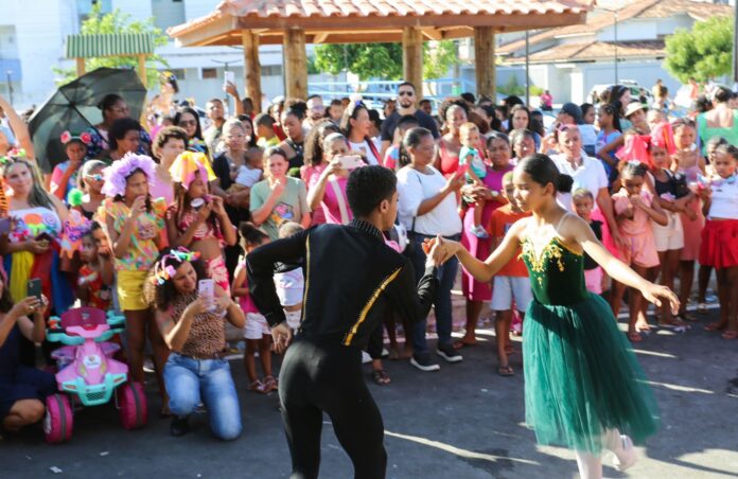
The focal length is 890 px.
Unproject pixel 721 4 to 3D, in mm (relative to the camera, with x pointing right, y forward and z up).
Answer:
(25716, 65188, 17131)

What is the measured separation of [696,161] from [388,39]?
12304mm

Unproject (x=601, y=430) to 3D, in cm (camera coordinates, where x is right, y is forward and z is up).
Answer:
(121, 466, -100)

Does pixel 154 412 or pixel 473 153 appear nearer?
pixel 154 412

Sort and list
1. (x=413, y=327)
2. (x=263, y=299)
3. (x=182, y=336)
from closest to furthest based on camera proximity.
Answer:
1. (x=263, y=299)
2. (x=182, y=336)
3. (x=413, y=327)

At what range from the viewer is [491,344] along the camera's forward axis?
7914 mm

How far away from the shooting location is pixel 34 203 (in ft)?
22.5

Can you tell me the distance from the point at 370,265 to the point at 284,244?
0.46 meters

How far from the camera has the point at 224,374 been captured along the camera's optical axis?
242 inches

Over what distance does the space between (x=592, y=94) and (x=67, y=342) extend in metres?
15.1

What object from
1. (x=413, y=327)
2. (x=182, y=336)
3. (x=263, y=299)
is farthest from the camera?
(x=413, y=327)

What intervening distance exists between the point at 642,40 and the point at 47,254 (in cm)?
6029

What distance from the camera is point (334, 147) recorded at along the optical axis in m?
7.12

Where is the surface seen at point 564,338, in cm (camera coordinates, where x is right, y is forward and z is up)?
(104, 475, -53)

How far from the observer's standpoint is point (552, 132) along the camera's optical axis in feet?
32.2

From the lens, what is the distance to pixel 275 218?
730 cm

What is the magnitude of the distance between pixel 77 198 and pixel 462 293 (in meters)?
3.45

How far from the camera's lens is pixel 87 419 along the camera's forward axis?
6332mm

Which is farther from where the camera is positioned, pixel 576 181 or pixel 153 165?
pixel 576 181

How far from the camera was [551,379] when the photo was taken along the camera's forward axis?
15.7 ft

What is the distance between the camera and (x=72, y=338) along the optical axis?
6.15m

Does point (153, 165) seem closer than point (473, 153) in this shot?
Yes

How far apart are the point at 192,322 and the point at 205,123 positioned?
1823cm
